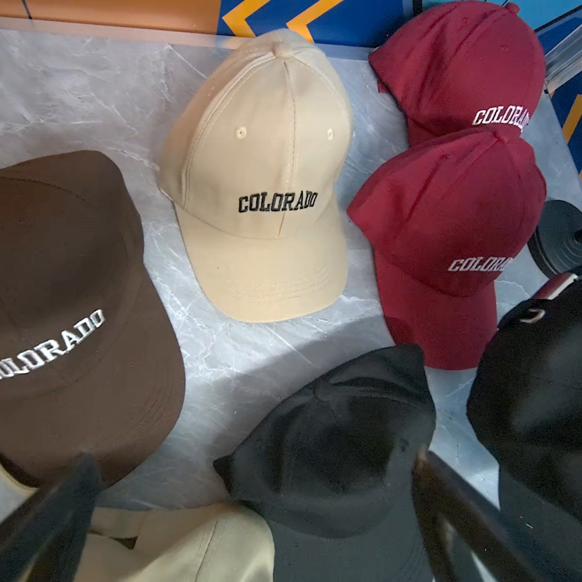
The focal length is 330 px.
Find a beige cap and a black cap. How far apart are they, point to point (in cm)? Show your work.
Beige cap: pixel (256, 146), depth: about 26.1 cm
Black cap: pixel (321, 469), depth: about 23.6 cm
Gap in the image plane: about 23.4 cm
Depth gap = 26.1 - 23.6 = 2.5 cm
Total distance = sqrt(gap in the image plane^2 + depth gap^2) = sqrt(23.4^2 + 2.5^2) = 23.5 cm
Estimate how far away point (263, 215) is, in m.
0.29
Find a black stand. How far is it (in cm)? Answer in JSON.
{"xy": [563, 245], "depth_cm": 43.1}
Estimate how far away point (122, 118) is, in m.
0.33
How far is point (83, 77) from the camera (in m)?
0.33
